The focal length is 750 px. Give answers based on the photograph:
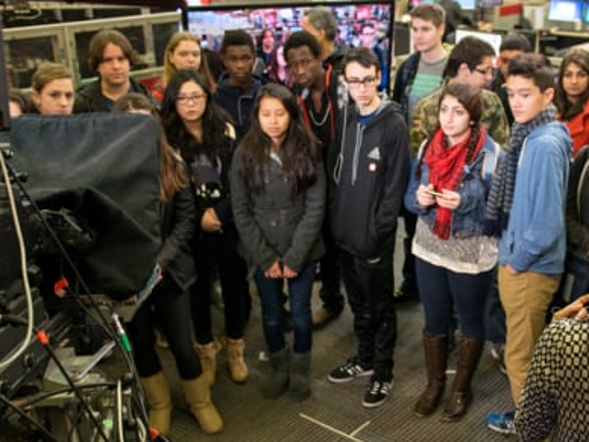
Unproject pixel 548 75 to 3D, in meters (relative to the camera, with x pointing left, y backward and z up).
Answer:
(-0.89, -2.55, 0.51)

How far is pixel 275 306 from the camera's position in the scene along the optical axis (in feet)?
10.3

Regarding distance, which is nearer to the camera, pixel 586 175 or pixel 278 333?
pixel 586 175

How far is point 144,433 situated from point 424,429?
5.76 ft

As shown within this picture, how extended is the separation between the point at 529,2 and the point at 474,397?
6.65m

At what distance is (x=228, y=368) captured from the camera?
3495 mm

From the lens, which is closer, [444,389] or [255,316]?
[444,389]

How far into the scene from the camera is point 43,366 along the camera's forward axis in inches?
51.5

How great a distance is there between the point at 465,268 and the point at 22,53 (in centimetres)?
284

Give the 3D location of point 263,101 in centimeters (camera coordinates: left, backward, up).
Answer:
(11, -288, 45)

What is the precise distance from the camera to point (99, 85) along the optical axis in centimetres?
344

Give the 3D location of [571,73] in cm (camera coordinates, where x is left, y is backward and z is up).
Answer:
(-128, -335, 68)

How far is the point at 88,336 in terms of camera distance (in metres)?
1.46

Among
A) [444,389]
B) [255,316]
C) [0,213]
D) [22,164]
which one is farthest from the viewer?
[255,316]

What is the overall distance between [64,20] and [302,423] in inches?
136

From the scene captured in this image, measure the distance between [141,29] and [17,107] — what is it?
2.38m

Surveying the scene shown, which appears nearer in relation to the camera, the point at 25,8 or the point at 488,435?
the point at 488,435

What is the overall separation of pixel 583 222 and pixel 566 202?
0.09m

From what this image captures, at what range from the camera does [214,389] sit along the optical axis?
132 inches

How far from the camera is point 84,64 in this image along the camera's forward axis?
4657 mm

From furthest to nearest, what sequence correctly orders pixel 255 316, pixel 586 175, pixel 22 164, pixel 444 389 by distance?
pixel 255 316 → pixel 444 389 → pixel 586 175 → pixel 22 164

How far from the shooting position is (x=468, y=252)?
8.96 ft

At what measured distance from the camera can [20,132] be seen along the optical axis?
1494 mm
